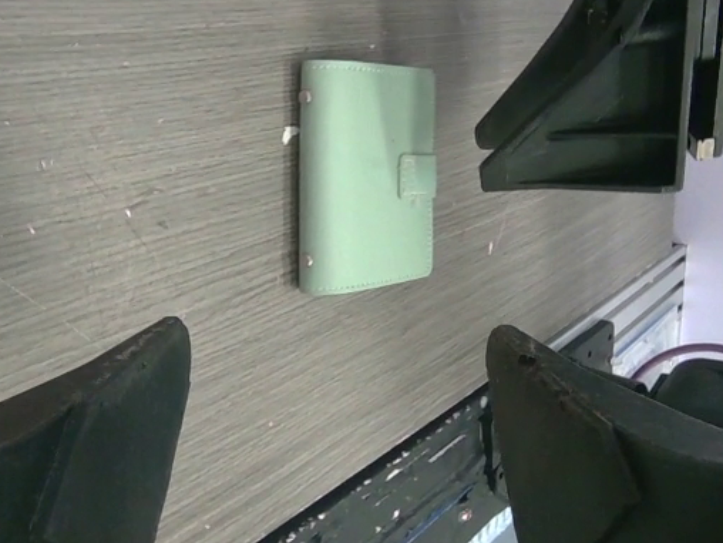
> What depth would a depth sensor at the camera report for the surface at (164, 42)? Roughly is fine.
About 225 mm
> Estimate how far from the lens the surface at (390, 335) is. Roughly is fine.
About 349 mm
> Which is nearer to us in this shot, the surface at (366, 392) or the surface at (530, 133)?
The surface at (530, 133)
> How far into the scene is the surface at (187, 280), counting from the camera? Roughly is fine.
About 249 mm
> Looking at this photo, what's the depth of the surface at (184, 107)? Roughly is fine.
About 235 mm
